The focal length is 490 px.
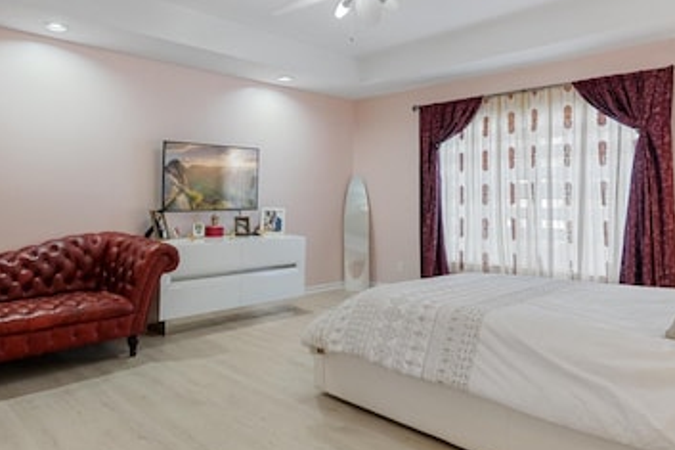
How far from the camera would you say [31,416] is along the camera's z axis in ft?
8.20

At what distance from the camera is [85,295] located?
11.2ft

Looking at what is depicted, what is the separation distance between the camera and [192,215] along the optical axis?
187 inches

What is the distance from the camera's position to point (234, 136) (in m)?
5.05

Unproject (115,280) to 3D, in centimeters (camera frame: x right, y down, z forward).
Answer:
(-174, 43, 365)

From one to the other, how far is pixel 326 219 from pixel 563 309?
12.7 feet

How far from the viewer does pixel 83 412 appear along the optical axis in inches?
102

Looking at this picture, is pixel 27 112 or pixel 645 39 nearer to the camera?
pixel 27 112

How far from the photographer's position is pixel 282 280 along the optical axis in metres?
4.93

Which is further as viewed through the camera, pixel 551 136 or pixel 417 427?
pixel 551 136

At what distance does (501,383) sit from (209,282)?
2.71 meters

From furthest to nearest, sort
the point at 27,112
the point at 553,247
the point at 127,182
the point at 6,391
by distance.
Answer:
1. the point at 553,247
2. the point at 127,182
3. the point at 27,112
4. the point at 6,391

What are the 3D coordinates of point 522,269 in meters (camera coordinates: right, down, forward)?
(1.74, 0.40, 5.14)

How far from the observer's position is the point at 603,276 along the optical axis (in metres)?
4.70

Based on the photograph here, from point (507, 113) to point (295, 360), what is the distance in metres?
3.27

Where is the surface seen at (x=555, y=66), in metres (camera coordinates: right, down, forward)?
(2.01, -1.52, 4.93)

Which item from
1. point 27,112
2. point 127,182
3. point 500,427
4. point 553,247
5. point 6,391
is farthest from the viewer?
point 553,247

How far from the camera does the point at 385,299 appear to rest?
2752mm

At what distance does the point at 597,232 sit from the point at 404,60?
244cm

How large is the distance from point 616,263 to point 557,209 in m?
0.64

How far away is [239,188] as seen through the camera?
16.6 ft

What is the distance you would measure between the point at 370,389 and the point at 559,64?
373cm
